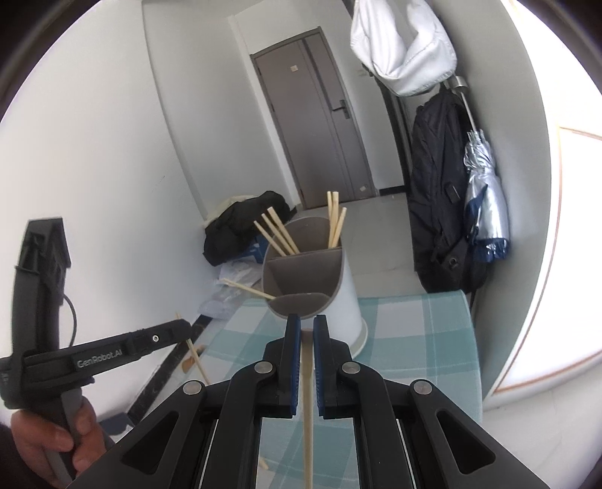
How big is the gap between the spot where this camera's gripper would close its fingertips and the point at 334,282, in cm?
15.6

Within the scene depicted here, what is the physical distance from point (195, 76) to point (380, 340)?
198.6 centimetres

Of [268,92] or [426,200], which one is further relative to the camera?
[268,92]

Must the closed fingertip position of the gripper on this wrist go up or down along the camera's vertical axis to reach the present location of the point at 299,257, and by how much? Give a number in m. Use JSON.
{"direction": "up", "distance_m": 0.041}

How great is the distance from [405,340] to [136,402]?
1.109 m

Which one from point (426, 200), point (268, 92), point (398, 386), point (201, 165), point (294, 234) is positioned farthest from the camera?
point (268, 92)

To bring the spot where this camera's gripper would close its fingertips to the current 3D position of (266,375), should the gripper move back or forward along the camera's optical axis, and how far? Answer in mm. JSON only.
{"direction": "back", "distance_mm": 56}

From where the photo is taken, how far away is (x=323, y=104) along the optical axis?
1.947m

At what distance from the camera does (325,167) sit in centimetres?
232.4

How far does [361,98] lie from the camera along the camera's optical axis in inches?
70.97

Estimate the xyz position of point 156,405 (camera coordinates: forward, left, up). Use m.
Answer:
(0.730, 0.679, -0.647)

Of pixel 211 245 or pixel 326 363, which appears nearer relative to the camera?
pixel 326 363

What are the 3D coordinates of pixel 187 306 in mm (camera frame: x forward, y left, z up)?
(1105, 637, -241)

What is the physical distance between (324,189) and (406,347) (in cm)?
237.2

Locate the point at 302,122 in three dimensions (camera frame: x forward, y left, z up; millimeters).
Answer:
(2110, 52, 1453)

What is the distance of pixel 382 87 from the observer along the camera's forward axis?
0.664m

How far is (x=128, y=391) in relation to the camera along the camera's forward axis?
0.676m

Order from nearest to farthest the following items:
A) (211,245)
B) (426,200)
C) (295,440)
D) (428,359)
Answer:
(295,440) → (428,359) → (426,200) → (211,245)

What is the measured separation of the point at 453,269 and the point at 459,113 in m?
0.297

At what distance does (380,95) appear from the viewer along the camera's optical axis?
68.05 inches

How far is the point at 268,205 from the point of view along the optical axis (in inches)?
49.97

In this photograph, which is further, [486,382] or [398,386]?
[486,382]

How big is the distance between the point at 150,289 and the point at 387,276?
1157 mm

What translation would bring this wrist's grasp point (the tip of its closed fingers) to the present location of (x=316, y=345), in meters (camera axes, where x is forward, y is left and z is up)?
(-0.034, -0.003, 0.001)

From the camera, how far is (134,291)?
2.716 ft

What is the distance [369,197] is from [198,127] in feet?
5.873

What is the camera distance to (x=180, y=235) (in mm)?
1112
